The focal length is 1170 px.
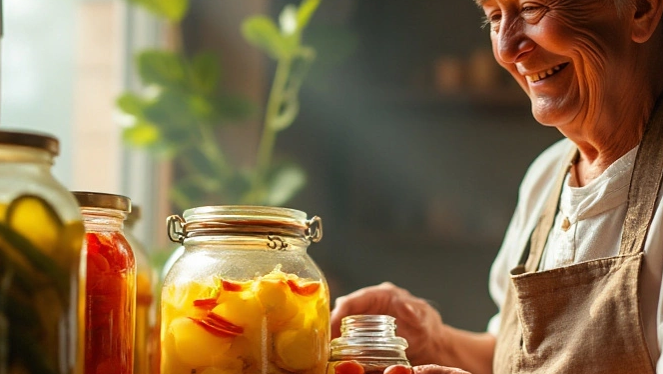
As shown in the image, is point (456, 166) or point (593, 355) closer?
point (593, 355)

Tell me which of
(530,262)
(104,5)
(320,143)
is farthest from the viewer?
(320,143)

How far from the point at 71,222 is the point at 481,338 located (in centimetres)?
86

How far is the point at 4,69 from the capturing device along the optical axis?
204 centimetres

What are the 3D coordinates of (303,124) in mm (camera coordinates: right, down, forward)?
(-78, -171, 3218)

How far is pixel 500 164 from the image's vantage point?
3.60m

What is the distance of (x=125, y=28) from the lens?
2659 mm

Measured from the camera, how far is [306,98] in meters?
3.21

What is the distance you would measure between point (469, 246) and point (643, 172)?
2.28 meters

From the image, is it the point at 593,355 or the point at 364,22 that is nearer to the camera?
the point at 593,355

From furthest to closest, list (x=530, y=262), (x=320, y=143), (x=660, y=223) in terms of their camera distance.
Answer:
(x=320, y=143)
(x=530, y=262)
(x=660, y=223)

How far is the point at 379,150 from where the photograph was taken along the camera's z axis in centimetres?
365

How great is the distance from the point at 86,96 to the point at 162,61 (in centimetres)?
19

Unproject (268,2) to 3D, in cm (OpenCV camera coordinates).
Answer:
(-15, -45, 287)

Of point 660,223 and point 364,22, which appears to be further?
point 364,22

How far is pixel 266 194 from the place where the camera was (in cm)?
251

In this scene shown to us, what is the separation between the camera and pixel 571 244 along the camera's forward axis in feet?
4.57

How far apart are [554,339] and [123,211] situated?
1.65ft

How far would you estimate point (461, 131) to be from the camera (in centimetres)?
363

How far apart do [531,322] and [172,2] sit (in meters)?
1.34

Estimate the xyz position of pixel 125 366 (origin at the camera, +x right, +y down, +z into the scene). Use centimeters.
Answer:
(-21, 18, 121)

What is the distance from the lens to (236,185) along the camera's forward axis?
253cm

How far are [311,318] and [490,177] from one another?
246cm
